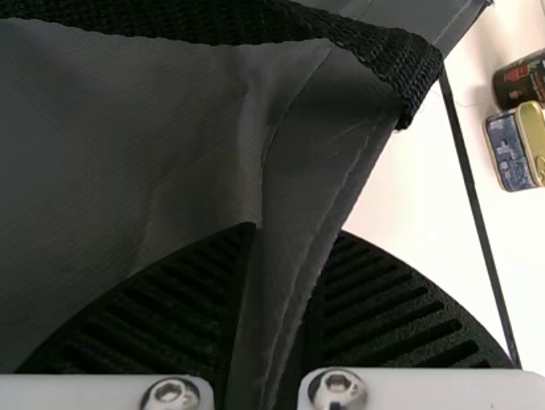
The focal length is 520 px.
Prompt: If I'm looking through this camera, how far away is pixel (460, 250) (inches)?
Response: 19.7 in.

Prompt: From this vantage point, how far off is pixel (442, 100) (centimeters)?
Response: 52.2 cm.

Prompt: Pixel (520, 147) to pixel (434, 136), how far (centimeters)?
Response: 10.5 cm.

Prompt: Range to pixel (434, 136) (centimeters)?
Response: 50.5 cm.

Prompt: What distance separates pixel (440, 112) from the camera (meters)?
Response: 0.517 m.

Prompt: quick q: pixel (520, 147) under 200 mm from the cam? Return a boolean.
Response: False

